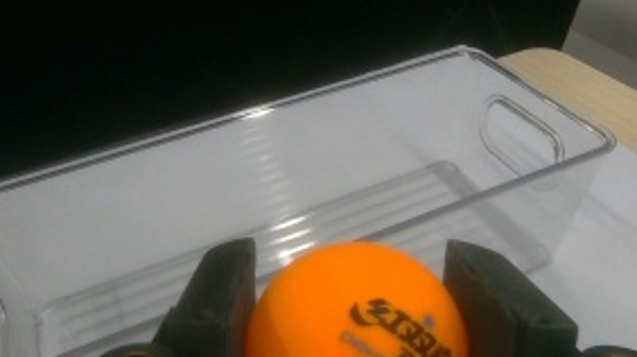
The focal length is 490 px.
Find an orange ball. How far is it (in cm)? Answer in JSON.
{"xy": [355, 340], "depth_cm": 6.7}
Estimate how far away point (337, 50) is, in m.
1.13
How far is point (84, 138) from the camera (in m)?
1.01
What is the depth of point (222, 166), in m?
0.24
